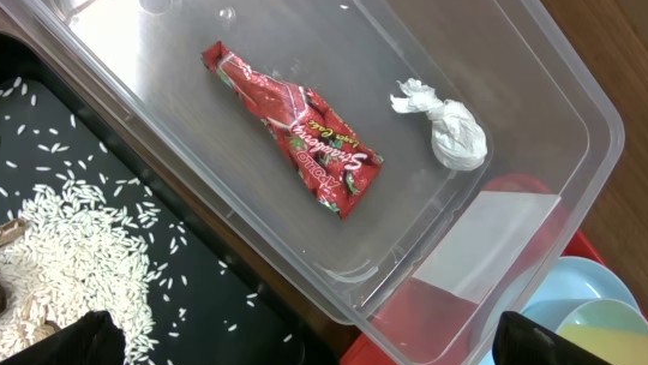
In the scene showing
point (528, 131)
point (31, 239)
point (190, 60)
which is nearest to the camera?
point (31, 239)

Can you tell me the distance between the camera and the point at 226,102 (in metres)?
0.255

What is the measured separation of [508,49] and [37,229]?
0.977ft

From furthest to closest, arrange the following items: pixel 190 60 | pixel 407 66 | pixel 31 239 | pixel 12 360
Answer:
pixel 407 66, pixel 190 60, pixel 31 239, pixel 12 360

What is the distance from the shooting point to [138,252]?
0.230m

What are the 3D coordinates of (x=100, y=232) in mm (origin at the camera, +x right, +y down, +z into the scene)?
(-133, 29, 224)

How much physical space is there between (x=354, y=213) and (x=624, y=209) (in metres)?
0.280

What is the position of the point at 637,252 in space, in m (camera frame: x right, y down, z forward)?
(0.298, 0.067, 0.377)

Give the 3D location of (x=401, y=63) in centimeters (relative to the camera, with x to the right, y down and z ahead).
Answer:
(5.9, -9.1, 30.2)

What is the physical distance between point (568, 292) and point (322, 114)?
0.261 metres

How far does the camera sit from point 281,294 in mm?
259

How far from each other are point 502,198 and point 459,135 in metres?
0.052

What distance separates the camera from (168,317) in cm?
23.3

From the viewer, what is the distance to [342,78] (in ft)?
0.931

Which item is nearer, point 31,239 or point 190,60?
point 31,239

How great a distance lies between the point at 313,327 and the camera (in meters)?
0.264

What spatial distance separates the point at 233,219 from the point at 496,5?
20.0cm

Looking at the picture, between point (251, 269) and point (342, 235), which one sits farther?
point (342, 235)

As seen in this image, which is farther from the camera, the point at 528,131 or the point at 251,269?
the point at 528,131

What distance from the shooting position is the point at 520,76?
0.253 m

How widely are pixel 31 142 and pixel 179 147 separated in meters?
0.128

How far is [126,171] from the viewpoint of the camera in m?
0.231

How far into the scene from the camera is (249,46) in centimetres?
26.3
